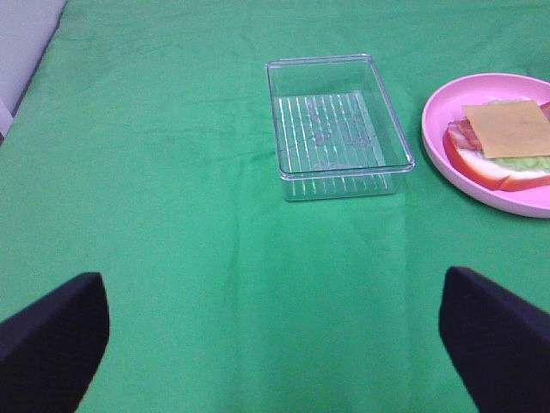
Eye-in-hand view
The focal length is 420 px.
Input: how much to nudge the hand left or right for the cheese
Round it.
Output: 11in to the right.
Input: Report the depth value at the cheese. Round it.
Output: 19in.
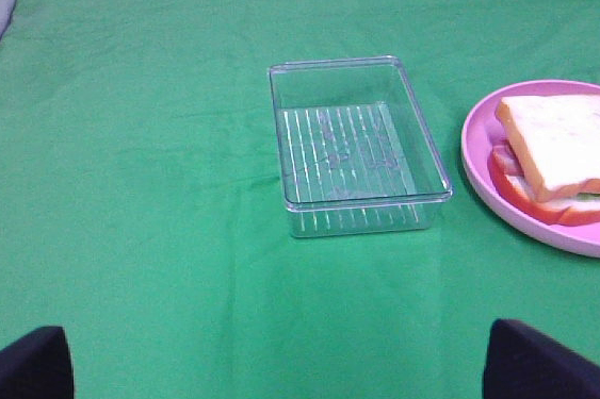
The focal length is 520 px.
Input: how much to nudge the hand left or right for the bread slice located at (564, 137)
Round it.
Output: 10in to the right.
Input: Report the depth value at the bread slice located at (564, 137). Round it.
Output: 18in.
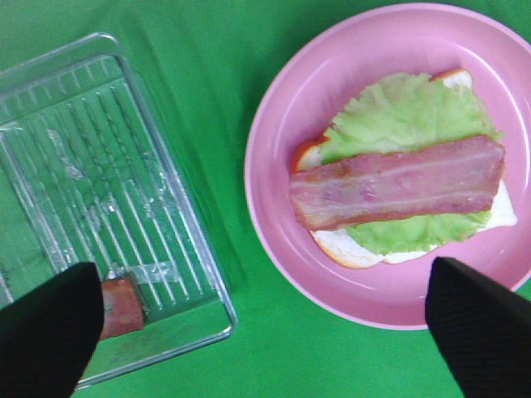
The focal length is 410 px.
Input: how much to nudge the hand left or right for the bread slice
Round it.
Output: 2in to the right.
Input: Report the depth value at the lettuce located at (406, 112). Round it.
Output: 10in.
